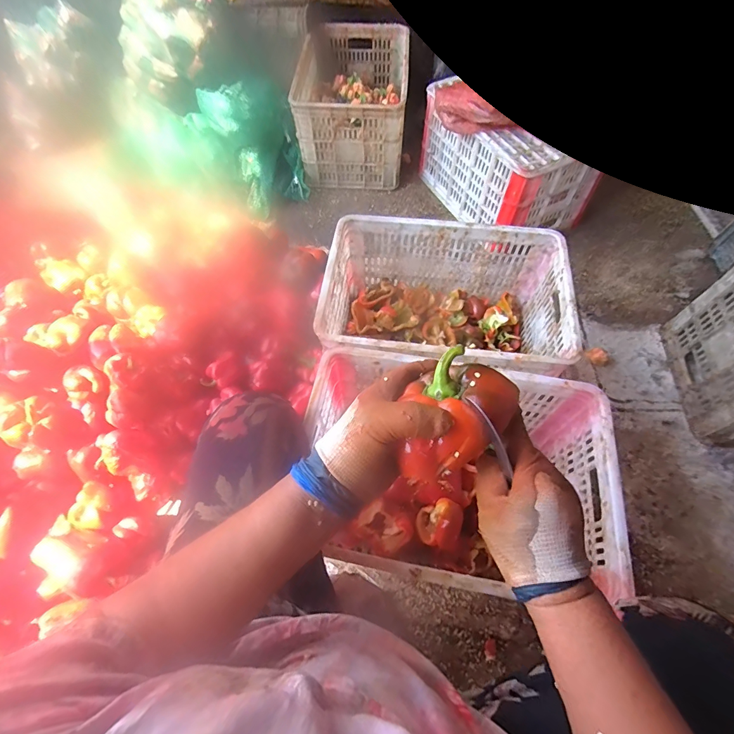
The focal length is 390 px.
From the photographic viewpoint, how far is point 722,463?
0.91 m

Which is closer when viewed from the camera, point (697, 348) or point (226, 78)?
point (697, 348)

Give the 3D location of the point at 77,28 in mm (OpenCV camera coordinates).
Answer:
(-1029, -1205, 1371)

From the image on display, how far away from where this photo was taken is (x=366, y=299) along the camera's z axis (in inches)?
40.67

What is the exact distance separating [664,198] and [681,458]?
933 mm

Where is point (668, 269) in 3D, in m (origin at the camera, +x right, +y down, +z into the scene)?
(0.913, -0.295, 1.168)

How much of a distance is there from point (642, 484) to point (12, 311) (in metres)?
1.58

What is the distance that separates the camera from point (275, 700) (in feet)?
0.67

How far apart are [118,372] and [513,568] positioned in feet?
2.69

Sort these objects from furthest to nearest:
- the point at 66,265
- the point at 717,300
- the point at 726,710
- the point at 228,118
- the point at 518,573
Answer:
1. the point at 228,118
2. the point at 66,265
3. the point at 717,300
4. the point at 726,710
5. the point at 518,573

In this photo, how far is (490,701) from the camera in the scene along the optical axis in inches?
15.96

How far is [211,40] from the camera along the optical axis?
1.28m

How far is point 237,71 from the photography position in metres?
1.36

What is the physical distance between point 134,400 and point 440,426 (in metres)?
0.75

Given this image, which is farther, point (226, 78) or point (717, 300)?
point (226, 78)

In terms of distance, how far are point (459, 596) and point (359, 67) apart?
5.665 ft

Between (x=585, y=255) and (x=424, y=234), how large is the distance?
624 millimetres

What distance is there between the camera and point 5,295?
0.99 meters

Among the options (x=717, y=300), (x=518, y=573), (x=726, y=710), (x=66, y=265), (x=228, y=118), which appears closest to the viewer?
(x=518, y=573)

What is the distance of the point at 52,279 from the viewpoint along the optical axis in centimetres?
104.6

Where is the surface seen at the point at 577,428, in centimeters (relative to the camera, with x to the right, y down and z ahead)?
(40.7, 12.0, 74.6)

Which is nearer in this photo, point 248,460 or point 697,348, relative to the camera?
point 248,460

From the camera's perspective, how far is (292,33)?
1.34 m
